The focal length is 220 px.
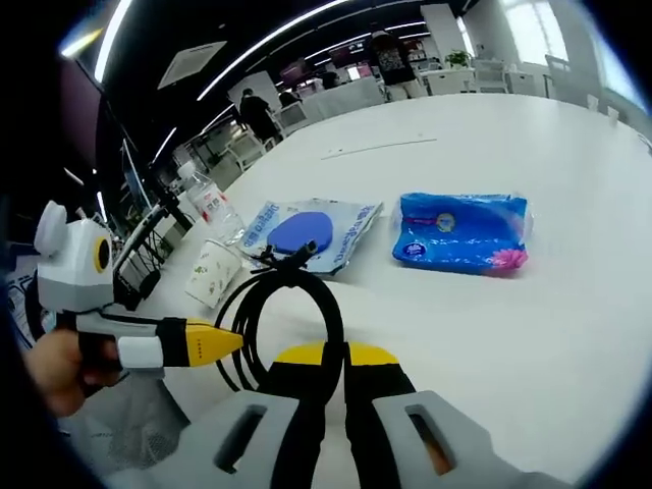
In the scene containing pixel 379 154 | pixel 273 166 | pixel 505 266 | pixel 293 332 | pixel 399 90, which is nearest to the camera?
pixel 505 266

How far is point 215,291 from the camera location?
0.25m

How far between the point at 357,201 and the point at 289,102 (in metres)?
3.09

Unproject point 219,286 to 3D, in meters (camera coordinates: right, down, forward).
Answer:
(-0.160, 0.053, 0.260)

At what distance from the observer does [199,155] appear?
4.22 meters

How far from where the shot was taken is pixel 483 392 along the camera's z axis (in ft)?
0.30

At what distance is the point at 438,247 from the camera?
0.19 meters

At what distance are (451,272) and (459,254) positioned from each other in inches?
0.72

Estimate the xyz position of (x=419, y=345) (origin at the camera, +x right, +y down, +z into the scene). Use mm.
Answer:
(62, 73, 140)

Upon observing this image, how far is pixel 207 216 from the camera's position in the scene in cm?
32.9

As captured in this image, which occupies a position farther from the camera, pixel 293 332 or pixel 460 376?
pixel 293 332

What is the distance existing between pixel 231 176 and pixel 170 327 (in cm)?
488.4

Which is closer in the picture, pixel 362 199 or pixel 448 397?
pixel 448 397

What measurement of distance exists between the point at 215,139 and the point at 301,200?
18.367 feet

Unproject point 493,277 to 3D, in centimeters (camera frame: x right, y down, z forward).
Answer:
(13.5, 2.6, 14.7)

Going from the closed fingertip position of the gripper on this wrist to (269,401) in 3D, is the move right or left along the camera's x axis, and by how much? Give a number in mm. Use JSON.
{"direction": "left", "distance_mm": 32}

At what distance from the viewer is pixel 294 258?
156 mm

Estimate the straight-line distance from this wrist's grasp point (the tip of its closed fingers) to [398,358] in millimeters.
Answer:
46

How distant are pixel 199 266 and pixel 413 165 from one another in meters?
0.36

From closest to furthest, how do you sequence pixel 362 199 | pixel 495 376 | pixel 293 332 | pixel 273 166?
pixel 495 376, pixel 293 332, pixel 362 199, pixel 273 166

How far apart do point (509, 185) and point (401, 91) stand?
2662 mm

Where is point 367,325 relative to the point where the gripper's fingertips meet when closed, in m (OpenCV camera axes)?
(0.015, 0.010, 0.042)

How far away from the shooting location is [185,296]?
12.73 inches

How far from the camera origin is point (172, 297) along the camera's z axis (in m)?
0.35

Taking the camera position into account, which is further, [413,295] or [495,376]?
[413,295]

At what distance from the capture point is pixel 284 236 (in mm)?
294

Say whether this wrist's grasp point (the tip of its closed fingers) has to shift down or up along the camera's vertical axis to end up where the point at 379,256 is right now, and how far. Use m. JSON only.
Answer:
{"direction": "up", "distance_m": 0.047}
